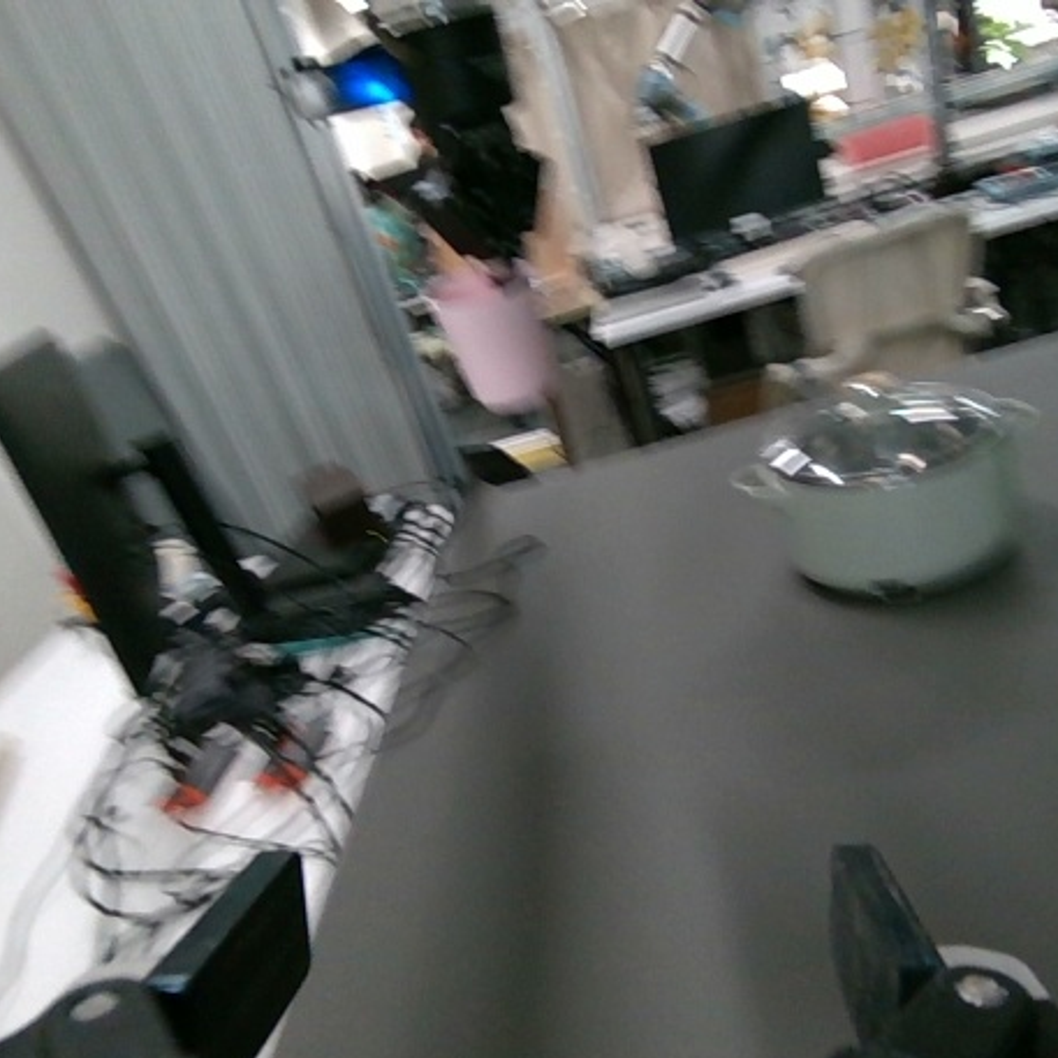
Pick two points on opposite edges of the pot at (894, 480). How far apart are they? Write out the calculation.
Physical size ≈ 21.7 cm
Opposite edges: (860, 593), (894, 385)
Size in pixels = √((894 − 860)² + (593 − 385)²) = 211 px
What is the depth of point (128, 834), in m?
0.914
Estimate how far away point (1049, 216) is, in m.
2.318
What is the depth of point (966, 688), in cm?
74.6
